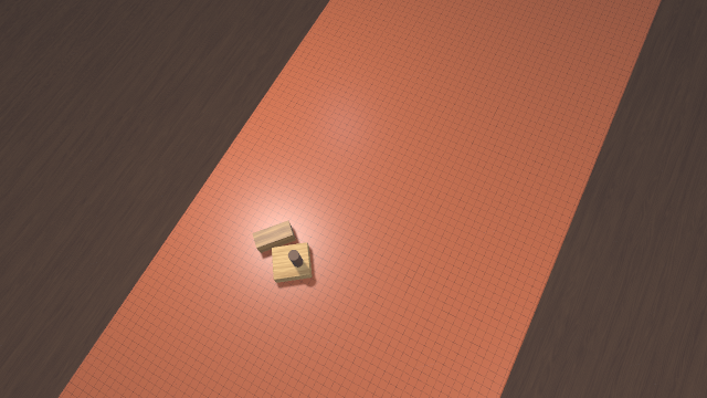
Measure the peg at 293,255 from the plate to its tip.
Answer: 3.9 cm
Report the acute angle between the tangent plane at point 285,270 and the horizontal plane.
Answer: 0°
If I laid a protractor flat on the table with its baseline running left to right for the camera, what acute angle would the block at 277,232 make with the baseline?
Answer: 19°
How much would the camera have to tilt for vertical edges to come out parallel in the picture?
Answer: 66°
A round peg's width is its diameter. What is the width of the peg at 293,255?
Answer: 1.8 cm
